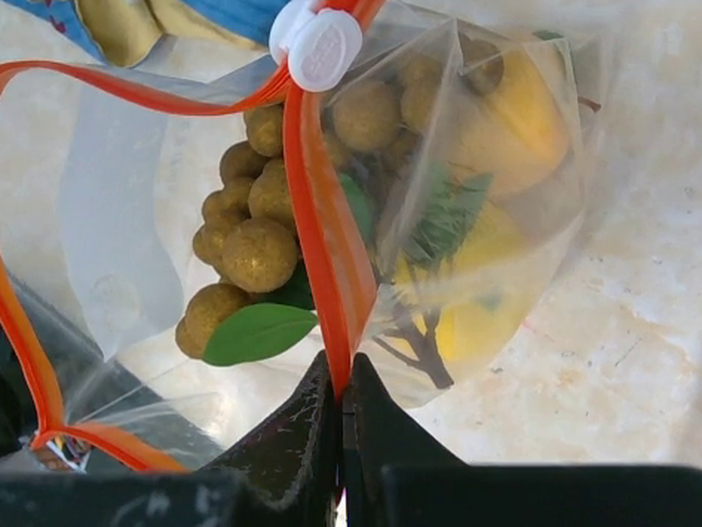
farther object (pixel (248, 178) | pixel (187, 187)): pixel (187, 187)
distant one of pixel (119, 66), pixel (653, 119): pixel (119, 66)
estimated depth of pixel (175, 11) (centimetres): 38
closer one (pixel (218, 0), pixel (5, 437)): pixel (218, 0)
